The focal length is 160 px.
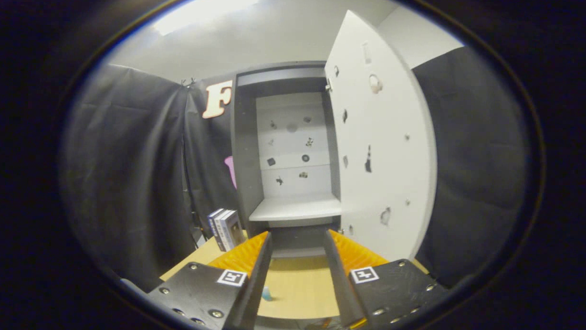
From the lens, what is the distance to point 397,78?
0.154m

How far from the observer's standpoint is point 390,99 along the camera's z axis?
0.624ft

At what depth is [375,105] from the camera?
0.238 m

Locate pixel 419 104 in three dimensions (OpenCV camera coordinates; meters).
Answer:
(0.155, -0.090, 0.132)

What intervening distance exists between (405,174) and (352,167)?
0.213 metres

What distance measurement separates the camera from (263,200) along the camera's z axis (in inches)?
29.93

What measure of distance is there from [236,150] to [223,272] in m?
0.501

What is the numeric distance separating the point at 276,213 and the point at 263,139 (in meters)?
0.442

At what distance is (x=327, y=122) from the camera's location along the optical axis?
741 millimetres

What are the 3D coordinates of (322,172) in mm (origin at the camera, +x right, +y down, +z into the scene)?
(150, 44, 789)

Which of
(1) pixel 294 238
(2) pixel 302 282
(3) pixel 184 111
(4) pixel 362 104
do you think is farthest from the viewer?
(3) pixel 184 111

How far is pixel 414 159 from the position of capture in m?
0.163

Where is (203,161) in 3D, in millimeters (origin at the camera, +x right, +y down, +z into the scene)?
(-624, -34, 967)

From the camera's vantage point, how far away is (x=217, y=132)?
0.958 m

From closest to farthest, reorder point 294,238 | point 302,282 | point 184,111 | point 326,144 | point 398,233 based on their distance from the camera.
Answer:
point 398,233 → point 302,282 → point 294,238 → point 326,144 → point 184,111

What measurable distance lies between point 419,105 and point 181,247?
1453 millimetres

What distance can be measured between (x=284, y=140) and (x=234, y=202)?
583mm

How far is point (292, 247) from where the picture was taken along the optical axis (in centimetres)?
60.6

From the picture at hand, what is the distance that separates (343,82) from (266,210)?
589mm

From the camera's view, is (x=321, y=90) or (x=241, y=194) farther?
(x=321, y=90)

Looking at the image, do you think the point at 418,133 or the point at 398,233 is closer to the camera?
the point at 418,133

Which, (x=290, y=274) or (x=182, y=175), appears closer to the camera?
(x=290, y=274)

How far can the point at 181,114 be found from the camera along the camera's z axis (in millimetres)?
912
